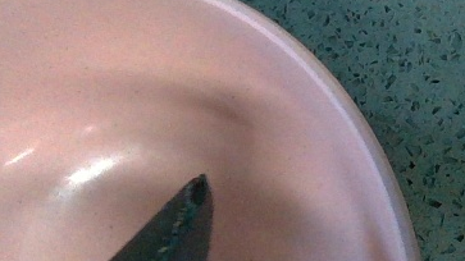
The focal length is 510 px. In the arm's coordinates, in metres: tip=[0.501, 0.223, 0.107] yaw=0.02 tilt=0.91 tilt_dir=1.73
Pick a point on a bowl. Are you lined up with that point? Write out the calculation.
Bowl: at (65, 96)
Going straight down, the gripper lands at: (347, 188)
Offset right in the image ≈ -0.074 m
Offset up in the image ≈ 0.026 m
Image right, in the arm's axes = (cos(yaw), sin(yaw)) = (cos(0.02), sin(0.02)) = (1.000, 0.020)
Image up, in the arm's axes = (-sin(yaw), cos(yaw)) = (-0.020, 1.000)
Move = offset right × image right + offset up × image up = -0.074 × (1.000, 0.020) + 0.026 × (-0.020, 1.000) = (-0.075, 0.025) m
Goal = tip + move = (0.501, 0.223) + (-0.075, 0.025) = (0.426, 0.248) m
Length of the move = √((-0.075)² + 0.025²) = 0.079 m
Lined up (within 0.02 m)? 0.079 ≥ 0.02, so no
